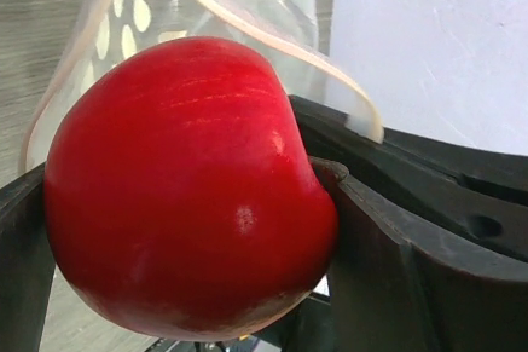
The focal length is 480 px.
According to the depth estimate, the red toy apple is 4 inches from the camera.
